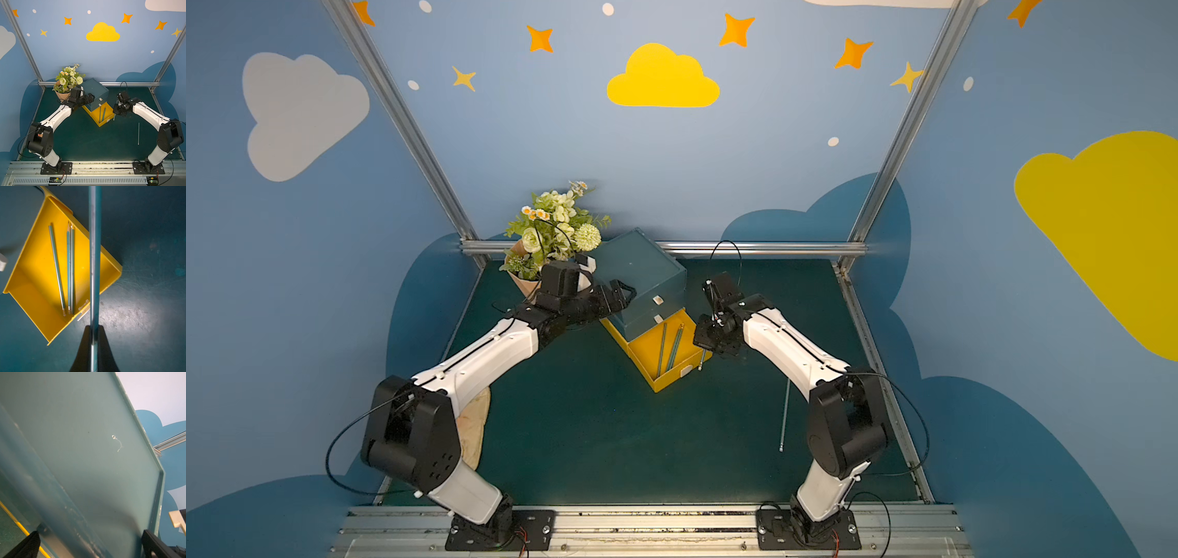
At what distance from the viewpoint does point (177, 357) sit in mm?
190

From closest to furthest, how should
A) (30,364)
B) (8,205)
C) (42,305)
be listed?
(8,205) < (42,305) < (30,364)

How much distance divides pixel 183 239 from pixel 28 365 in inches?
19.40

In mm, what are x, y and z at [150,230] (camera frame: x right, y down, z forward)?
(91, -72, 167)

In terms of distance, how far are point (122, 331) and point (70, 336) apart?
129mm

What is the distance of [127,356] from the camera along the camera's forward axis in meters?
0.218

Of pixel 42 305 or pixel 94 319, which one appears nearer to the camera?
pixel 94 319

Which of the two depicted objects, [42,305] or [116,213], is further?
[42,305]

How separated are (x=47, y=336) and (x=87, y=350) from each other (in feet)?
0.527

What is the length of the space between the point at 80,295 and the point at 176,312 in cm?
17.2

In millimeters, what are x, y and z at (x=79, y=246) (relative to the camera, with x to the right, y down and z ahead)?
(-27, -61, 205)

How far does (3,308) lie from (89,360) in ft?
1.216

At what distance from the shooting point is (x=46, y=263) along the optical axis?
23.5 cm

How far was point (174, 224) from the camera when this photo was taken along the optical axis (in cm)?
15.7

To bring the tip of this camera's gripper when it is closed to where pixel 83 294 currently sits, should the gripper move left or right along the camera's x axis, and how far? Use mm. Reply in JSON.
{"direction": "left", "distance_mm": 23}

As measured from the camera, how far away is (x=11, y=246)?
0.138m

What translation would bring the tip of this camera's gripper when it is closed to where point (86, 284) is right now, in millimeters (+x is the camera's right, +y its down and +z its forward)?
(-15, -38, 121)

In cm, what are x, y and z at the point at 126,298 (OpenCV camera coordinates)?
(6.2, 3.3, 19.8)

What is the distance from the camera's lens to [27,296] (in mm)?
226

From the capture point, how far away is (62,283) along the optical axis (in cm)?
23.4

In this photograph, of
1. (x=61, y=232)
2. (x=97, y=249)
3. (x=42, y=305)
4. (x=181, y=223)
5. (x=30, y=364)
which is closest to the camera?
(x=97, y=249)

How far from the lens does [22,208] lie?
0.117 m

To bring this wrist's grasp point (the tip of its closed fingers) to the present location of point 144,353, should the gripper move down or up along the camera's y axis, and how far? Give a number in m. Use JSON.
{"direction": "down", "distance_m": 0.084}

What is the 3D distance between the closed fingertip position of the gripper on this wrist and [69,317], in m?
0.163

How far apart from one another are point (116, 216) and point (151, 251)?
81mm

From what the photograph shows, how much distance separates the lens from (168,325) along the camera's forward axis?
184mm
